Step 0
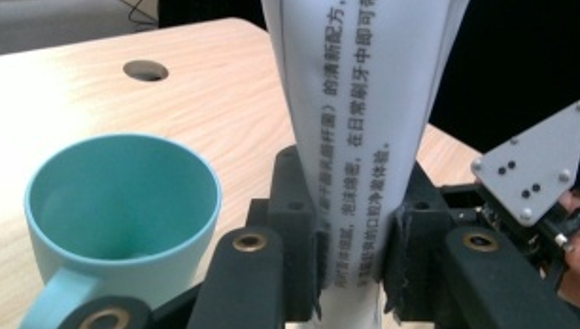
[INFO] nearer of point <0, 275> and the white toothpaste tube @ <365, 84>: white toothpaste tube @ <365, 84>
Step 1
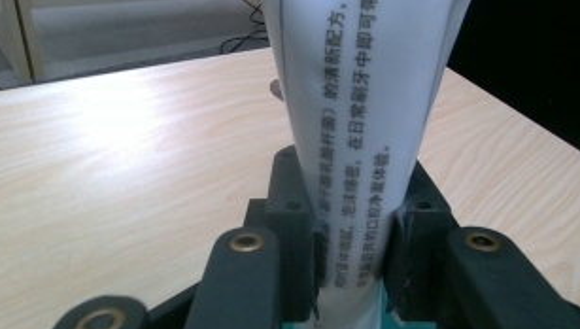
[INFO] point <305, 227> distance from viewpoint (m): 0.077
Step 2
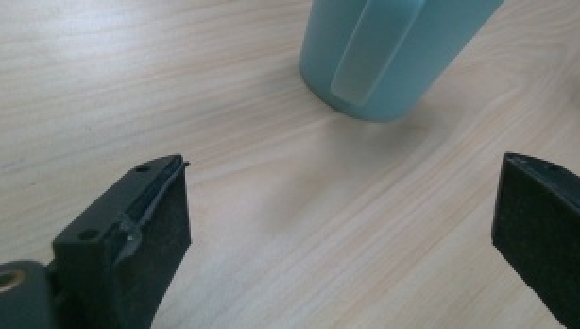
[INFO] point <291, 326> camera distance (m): 0.139
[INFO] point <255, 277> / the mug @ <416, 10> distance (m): 0.104
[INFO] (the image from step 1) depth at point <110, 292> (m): 0.224
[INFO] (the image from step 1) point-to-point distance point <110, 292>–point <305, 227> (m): 0.186
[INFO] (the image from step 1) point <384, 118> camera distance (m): 0.067
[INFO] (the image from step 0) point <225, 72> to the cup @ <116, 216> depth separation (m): 0.275
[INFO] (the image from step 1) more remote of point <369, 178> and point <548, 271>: point <548, 271>
